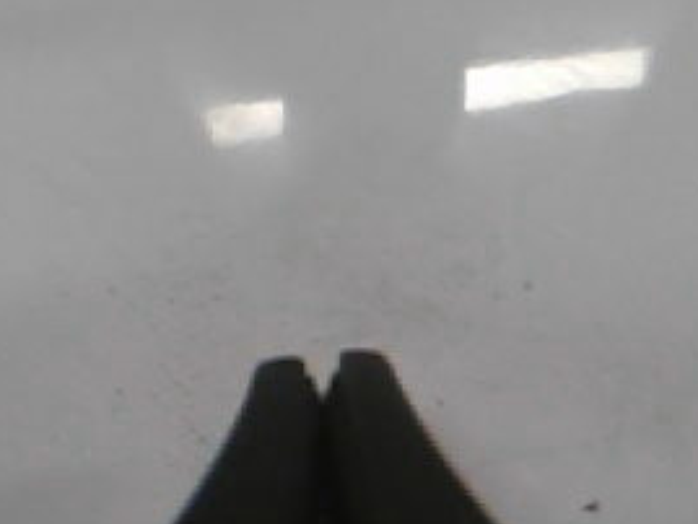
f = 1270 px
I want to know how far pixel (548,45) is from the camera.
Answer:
15 cm.
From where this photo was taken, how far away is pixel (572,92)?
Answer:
15 cm.
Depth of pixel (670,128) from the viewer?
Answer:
16 cm.
